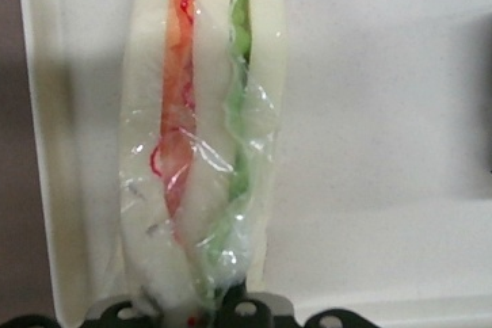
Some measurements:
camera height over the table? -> 21.3 cm
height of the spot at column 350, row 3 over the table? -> 0.0 cm
